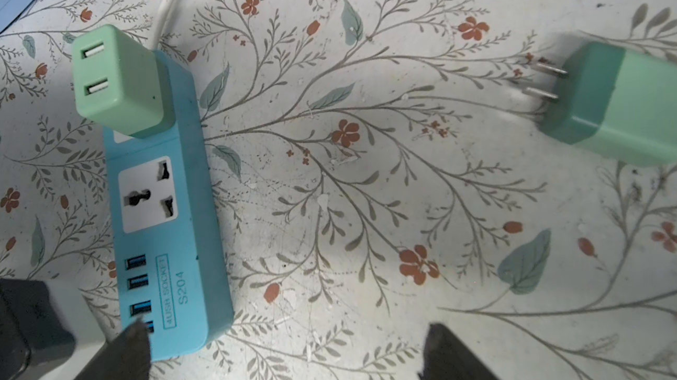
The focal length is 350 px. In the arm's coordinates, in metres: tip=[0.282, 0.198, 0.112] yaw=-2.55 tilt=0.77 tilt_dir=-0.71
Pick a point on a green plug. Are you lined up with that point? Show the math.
Green plug: pixel (624, 108)
Going straight down, the gripper lands at: (331, 293)
Gap right in the image ≈ 0.133 m
Gap up in the image ≈ 0.076 m
Image right, in the arm's axes = (cos(yaw), sin(yaw)) = (cos(-2.55), sin(-2.55)) = (-0.830, -0.558)
Image up, in the arm's axes = (-sin(yaw), cos(yaw)) = (0.558, -0.830)
Move = gap right × image right + gap up × image up = 0.133 × (-0.830, -0.558) + 0.076 × (0.558, -0.830) = (-0.068, -0.137) m
New position = tip + move = (0.282, 0.198) + (-0.068, -0.137) = (0.214, 0.061) m
Distance to move = √((-0.068)² + (-0.137)²) = 0.153 m
Lined up (within 0.02 m)? 0.153 ≥ 0.02, so no
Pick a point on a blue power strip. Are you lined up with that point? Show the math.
Blue power strip: pixel (167, 237)
Going straight down, the gripper lands at: (331, 293)
Gap right in the image ≈ -0.083 m
Gap up in the image ≈ 0.028 m
Image right, in the arm's axes = (cos(yaw), sin(yaw)) = (cos(-2.55), sin(-2.55)) = (-0.830, -0.558)
Image up, in the arm's axes = (-sin(yaw), cos(yaw)) = (0.558, -0.830)
Move = gap right × image right + gap up × image up = -0.083 × (-0.830, -0.558) + 0.028 × (0.558, -0.830) = (0.085, 0.023) m
New position = tip + move = (0.282, 0.198) + (0.085, 0.023) = (0.367, 0.221) m
Distance to move = √(0.085² + 0.023²) = 0.088 m
Lined up (within 0.02 m)? 0.088 ≥ 0.02, so no
